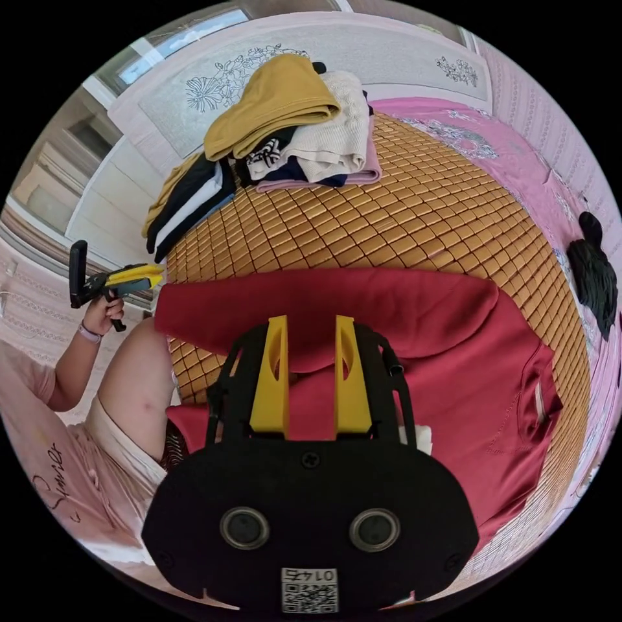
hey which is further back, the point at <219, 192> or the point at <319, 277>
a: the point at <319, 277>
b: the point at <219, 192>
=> b
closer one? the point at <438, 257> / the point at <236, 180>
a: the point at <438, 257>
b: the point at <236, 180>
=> a
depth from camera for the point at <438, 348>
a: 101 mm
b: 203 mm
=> b
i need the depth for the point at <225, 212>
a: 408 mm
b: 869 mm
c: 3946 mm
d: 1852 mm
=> a
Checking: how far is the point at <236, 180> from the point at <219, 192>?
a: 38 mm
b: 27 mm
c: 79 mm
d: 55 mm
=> c
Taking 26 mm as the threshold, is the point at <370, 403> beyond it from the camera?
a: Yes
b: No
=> a
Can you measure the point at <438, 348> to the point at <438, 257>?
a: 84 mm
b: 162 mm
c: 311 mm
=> b
